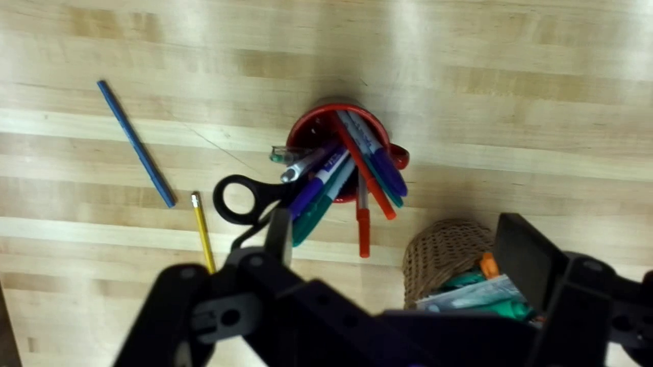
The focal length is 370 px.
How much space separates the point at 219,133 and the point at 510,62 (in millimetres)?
306

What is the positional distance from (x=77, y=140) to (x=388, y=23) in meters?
0.351

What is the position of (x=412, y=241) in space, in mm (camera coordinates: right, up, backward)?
(101, -68, -439)

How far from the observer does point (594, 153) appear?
400 mm

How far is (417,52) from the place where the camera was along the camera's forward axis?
0.367 meters

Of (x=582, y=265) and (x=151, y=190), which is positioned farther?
(x=151, y=190)

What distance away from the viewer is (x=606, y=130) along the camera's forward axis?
1.282 ft

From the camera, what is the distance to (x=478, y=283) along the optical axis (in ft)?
1.044

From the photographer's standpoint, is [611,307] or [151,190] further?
[151,190]

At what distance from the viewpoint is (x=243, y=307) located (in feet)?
0.366

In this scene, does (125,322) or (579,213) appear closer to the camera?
(579,213)

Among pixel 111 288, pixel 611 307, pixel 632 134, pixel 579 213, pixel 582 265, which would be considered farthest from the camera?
pixel 111 288

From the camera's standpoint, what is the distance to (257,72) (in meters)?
0.377

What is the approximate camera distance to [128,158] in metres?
0.413

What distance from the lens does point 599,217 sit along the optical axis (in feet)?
1.402

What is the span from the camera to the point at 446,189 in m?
0.418

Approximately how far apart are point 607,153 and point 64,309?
0.676 metres

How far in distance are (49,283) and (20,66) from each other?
10.48 inches

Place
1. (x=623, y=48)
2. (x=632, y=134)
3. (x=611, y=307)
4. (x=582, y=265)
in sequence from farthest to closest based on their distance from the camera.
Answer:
(x=632, y=134) > (x=623, y=48) > (x=582, y=265) > (x=611, y=307)

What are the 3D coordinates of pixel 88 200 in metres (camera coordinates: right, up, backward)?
(-0.275, -0.019, -0.432)

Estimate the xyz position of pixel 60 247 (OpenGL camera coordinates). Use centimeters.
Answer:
(-32.3, -7.8, -45.5)

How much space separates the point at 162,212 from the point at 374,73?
0.286m

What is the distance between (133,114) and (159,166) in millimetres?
61
